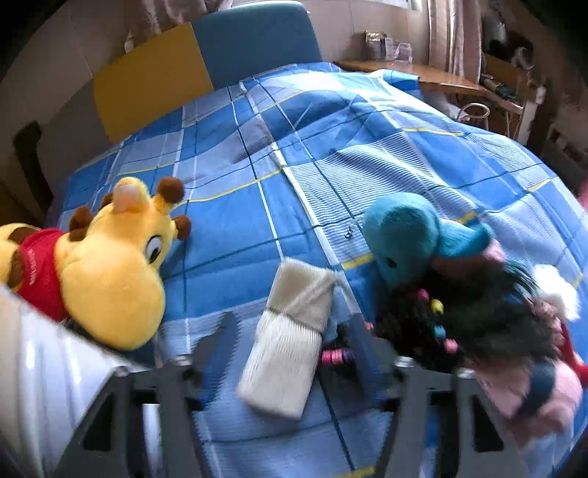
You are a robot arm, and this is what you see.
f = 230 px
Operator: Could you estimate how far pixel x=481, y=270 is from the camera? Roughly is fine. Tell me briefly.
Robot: 112 millimetres or so.
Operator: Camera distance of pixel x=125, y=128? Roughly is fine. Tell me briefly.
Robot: 482 millimetres.
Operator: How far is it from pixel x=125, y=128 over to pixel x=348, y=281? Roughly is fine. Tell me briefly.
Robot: Close to 775 millimetres.
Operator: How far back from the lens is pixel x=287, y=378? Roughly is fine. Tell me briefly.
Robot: Roughly 119 millimetres.
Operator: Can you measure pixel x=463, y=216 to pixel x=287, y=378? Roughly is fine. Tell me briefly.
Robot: Estimated: 225 millimetres.
